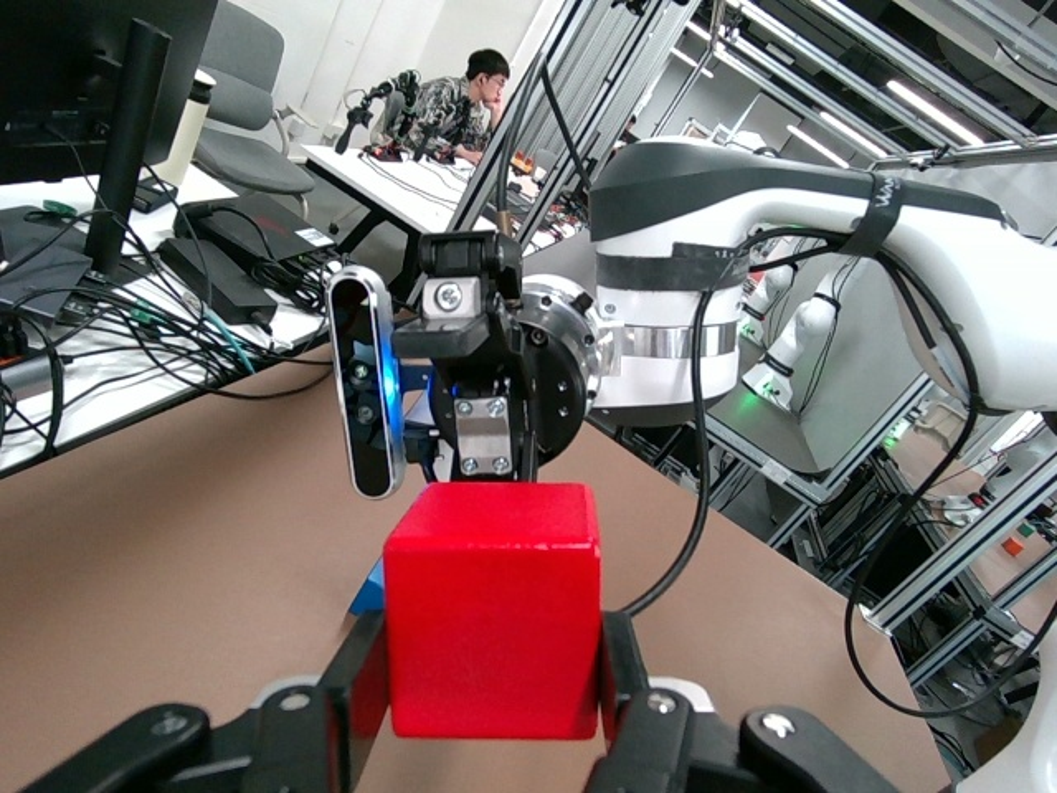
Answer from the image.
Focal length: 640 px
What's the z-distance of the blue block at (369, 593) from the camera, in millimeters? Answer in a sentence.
Measured from the camera, the blue block at (369, 593) is 640 millimeters away.

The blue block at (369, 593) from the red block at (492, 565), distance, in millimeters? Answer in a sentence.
Between the blue block at (369, 593) and the red block at (492, 565), the distance is 546 millimeters.

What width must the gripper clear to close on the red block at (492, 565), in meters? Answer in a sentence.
Side to side, the width of the red block at (492, 565) is about 0.048 meters.

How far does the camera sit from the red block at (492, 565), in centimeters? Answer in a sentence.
The red block at (492, 565) appears at a camera distance of 14.0 centimeters.

